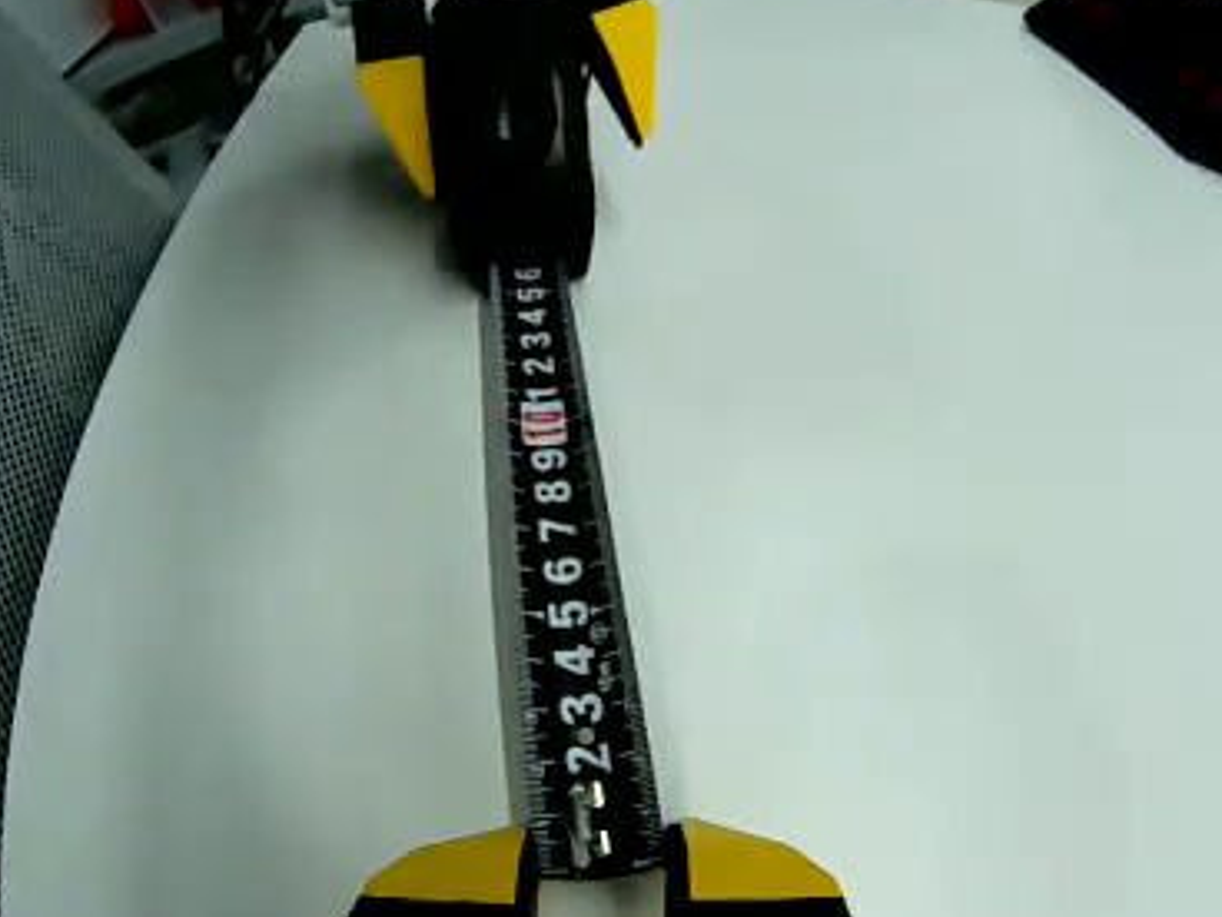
Find the true width of the tape measure.
1.0 in
What's the camera's distance to the tape measure?
4.7 in
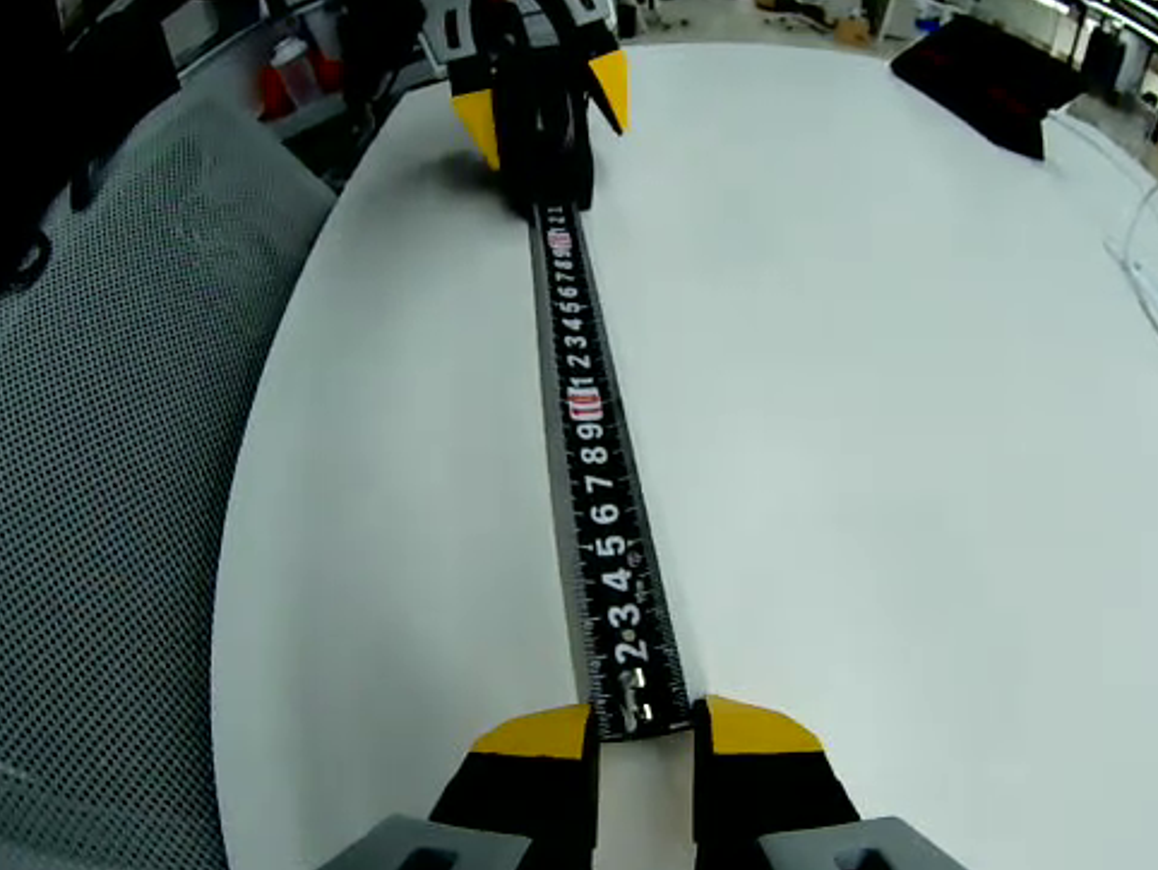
What's the camera's distance to the tape measure?
5.1 in
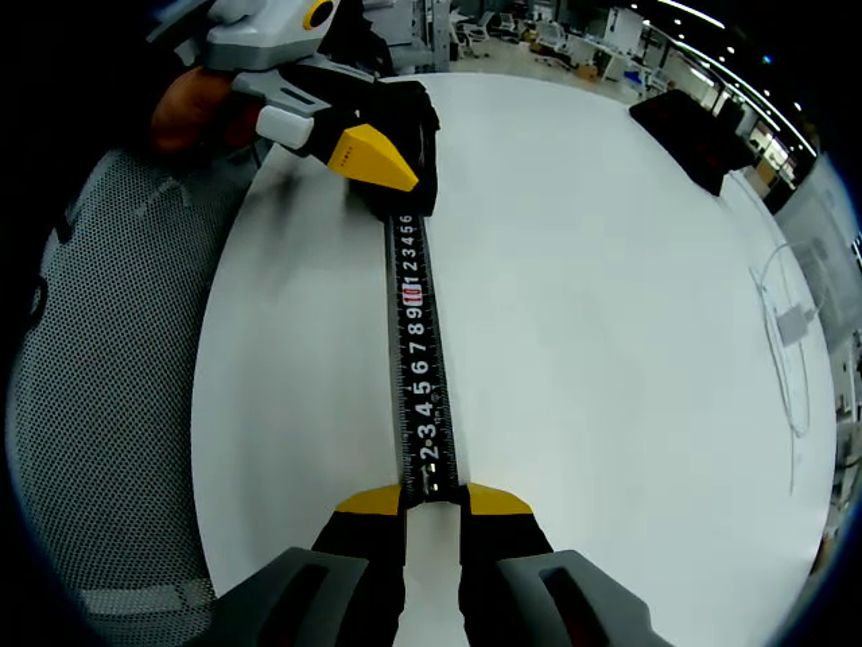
What's the camera's distance to the tape measure?
4.6 in
